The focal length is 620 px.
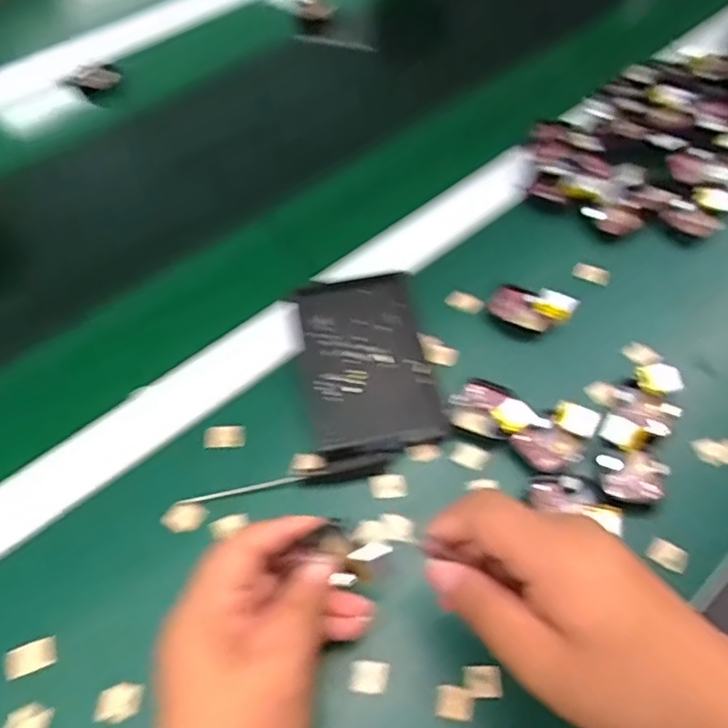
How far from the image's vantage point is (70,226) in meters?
0.819

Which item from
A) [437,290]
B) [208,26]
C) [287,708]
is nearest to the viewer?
[287,708]

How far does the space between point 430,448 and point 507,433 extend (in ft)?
0.171

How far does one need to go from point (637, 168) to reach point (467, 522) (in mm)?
412

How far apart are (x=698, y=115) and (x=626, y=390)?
11.83 inches

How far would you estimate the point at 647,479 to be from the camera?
0.398 metres

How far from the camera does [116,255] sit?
847 mm

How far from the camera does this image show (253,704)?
279 mm

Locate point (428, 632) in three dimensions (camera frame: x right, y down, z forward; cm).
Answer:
(3.7, 15.6, 36.2)

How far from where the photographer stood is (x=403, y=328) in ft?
1.498

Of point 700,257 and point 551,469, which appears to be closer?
point 551,469

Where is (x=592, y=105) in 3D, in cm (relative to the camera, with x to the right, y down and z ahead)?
(21.4, -24.2, 58.4)

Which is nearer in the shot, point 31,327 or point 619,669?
point 619,669

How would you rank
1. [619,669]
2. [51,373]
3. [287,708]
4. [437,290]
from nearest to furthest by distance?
[619,669] < [287,708] < [437,290] < [51,373]

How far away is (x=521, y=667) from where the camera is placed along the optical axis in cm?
26.4

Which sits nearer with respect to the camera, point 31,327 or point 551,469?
point 551,469

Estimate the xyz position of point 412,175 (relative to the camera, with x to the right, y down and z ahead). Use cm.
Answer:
(8.0, -31.1, 102.6)

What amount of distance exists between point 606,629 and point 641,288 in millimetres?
399

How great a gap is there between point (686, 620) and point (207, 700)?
210 mm

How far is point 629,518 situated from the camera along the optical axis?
0.396 metres

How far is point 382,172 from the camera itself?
1061mm

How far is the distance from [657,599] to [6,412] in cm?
78.6

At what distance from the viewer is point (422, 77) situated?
1397 mm
